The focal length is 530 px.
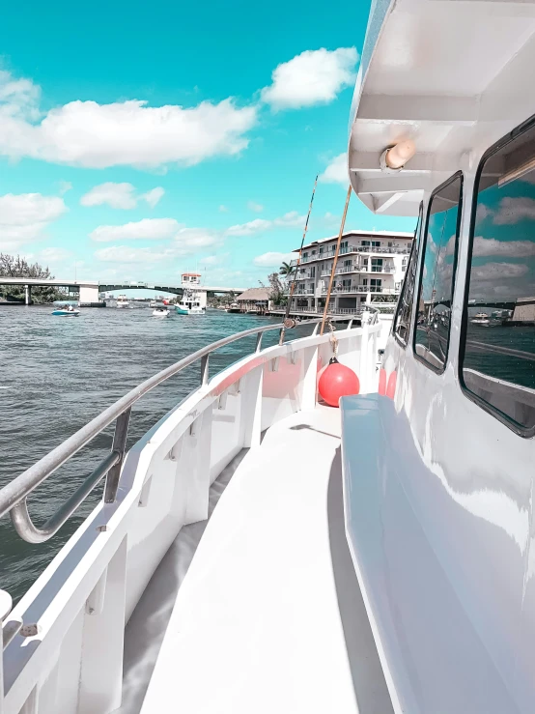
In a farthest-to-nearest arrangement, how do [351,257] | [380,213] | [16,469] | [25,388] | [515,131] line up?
[351,257]
[25,388]
[16,469]
[380,213]
[515,131]

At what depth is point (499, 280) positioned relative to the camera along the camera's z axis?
1.52 m

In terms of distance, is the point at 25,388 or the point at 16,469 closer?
the point at 16,469

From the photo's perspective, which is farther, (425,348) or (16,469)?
(16,469)

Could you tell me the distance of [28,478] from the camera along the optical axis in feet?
3.45

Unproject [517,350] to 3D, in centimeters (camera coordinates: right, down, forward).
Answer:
(66, -2, 140)

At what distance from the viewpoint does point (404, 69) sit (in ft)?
5.63

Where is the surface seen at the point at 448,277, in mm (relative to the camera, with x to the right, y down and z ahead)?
(715, -313, 2076)

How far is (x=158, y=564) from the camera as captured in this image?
2643 millimetres

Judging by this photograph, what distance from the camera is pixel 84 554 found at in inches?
59.0

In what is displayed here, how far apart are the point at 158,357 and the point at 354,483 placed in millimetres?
21642

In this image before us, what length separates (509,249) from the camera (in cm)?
146

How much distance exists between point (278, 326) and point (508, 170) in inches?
145

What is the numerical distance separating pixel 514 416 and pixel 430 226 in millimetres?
1551

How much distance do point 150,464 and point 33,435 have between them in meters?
9.00

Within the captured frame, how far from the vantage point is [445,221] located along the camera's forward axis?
226 cm

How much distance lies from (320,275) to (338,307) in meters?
5.44

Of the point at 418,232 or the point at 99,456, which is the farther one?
the point at 99,456

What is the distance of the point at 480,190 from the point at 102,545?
1652 millimetres

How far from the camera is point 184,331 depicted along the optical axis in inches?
1710

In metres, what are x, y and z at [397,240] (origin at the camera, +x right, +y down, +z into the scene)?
(15.47, -13.92, 62.66)

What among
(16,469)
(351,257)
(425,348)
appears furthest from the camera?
(351,257)

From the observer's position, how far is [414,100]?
1938 millimetres
